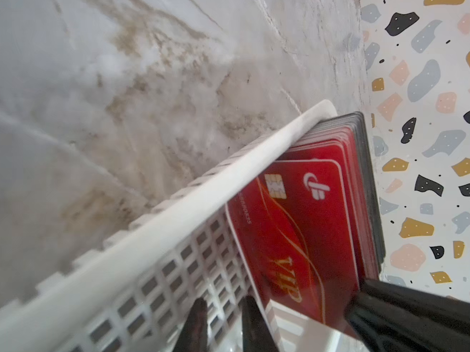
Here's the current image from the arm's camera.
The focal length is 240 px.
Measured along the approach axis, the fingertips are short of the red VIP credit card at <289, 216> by 2.6 cm.
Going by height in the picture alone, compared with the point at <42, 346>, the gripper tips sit higher.
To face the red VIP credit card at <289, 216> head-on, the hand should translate 2.9 cm to the right and 2.3 cm up.
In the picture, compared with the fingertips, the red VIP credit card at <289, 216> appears higher.
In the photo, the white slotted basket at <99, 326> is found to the left of the gripper.
